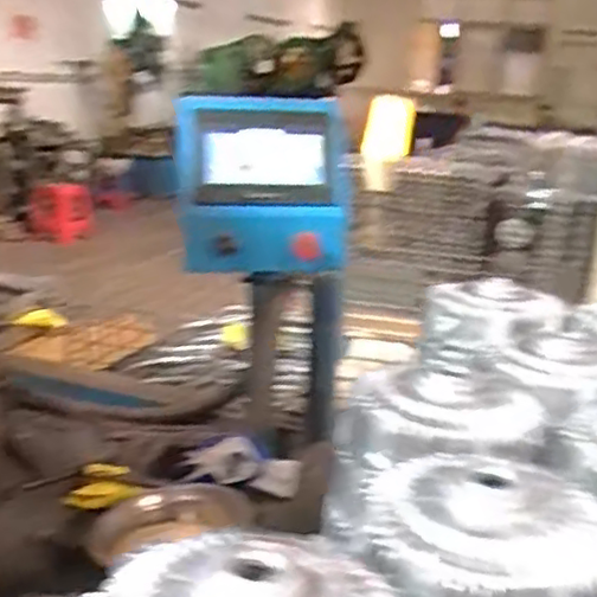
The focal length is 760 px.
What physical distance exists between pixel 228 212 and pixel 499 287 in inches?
14.83

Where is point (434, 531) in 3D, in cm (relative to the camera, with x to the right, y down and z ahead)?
(9.4, 16.1, 50.7)

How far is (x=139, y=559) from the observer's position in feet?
1.521

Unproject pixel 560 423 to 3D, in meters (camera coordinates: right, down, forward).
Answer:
(0.245, 0.116, 0.691)

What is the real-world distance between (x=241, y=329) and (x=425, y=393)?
4.433 feet

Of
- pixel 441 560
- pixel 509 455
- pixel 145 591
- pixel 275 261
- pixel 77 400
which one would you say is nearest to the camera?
pixel 145 591

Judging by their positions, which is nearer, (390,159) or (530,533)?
(530,533)

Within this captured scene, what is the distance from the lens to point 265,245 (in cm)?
106.0

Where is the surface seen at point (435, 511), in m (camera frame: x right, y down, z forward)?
(0.099, 0.153, 0.530)

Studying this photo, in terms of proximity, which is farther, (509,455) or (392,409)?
(392,409)

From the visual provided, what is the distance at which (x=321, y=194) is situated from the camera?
1100 millimetres

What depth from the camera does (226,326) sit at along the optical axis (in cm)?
208.5

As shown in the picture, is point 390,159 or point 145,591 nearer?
point 145,591

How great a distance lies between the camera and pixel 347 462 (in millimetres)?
733

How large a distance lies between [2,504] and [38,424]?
277 millimetres

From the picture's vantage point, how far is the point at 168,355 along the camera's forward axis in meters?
1.974

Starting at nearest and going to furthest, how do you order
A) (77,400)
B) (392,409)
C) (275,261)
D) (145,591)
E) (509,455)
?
1. (145,591)
2. (509,455)
3. (392,409)
4. (275,261)
5. (77,400)

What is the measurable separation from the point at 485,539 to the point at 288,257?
63.1 centimetres

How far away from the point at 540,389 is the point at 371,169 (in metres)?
0.479

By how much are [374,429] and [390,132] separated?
0.548m

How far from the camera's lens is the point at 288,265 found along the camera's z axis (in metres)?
1.082

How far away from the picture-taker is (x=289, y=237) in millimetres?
1054

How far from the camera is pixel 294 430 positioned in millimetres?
1284
